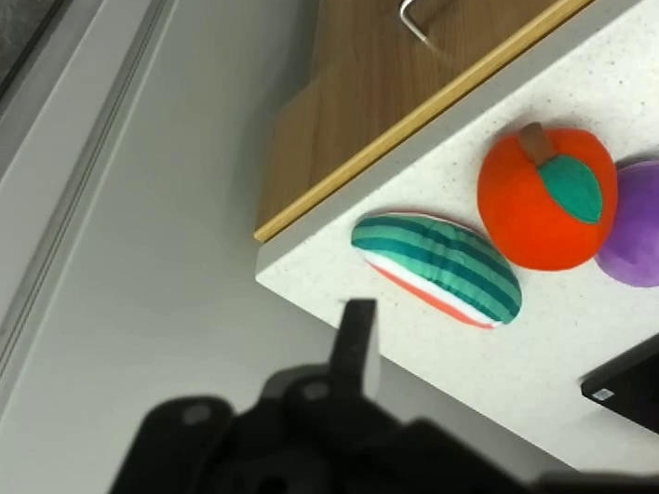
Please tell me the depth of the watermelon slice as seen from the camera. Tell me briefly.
0.430 m.
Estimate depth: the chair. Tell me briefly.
The camera can't see the chair from here.
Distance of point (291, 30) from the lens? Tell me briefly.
Roughly 0.872 m from the viewpoint.
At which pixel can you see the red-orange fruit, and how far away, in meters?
(544, 219), 0.342 m
